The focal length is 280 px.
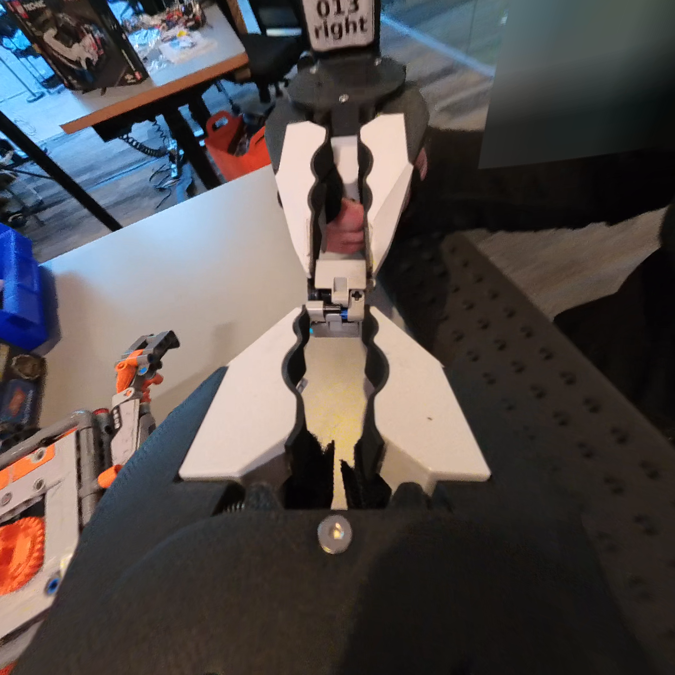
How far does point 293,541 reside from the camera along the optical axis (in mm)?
48

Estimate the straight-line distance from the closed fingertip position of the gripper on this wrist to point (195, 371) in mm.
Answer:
213

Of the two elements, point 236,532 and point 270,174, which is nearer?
point 236,532

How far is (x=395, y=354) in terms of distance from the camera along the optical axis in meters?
0.098

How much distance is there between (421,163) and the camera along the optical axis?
0.671ft

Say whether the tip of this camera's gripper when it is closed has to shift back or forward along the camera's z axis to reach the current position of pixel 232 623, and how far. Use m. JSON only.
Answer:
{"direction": "back", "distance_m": 0.112}

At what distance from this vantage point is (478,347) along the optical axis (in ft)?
0.752

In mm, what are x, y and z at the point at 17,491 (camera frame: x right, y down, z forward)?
(-160, 77, 142)

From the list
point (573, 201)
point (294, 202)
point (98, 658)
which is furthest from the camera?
point (573, 201)

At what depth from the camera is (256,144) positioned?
1513 millimetres

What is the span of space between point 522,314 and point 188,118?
314.0 centimetres

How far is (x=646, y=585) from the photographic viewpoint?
0.491 feet

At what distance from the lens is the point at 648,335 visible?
0.733ft

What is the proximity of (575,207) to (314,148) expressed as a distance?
254 mm

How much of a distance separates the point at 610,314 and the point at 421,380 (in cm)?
29.1

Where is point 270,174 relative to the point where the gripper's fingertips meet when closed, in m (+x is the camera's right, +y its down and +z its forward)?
(-0.105, -0.241, 0.294)

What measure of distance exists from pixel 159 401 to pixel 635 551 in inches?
14.72

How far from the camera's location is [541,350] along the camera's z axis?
218 millimetres

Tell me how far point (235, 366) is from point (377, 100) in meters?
0.172

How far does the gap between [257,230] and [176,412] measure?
35.6 cm

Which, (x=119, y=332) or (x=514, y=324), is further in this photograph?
(x=119, y=332)

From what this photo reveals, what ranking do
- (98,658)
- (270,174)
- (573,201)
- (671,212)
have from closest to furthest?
(98,658) < (671,212) < (573,201) < (270,174)

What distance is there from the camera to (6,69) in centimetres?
358.7

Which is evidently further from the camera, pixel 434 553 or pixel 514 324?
pixel 514 324

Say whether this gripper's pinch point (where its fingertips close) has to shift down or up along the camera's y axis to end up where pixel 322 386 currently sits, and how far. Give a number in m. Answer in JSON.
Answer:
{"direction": "down", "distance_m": 0.061}

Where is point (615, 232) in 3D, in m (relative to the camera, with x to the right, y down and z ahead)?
(1.126, -0.426, 1.149)

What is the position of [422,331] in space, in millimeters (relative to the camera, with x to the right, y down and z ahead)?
(75, -5, 251)
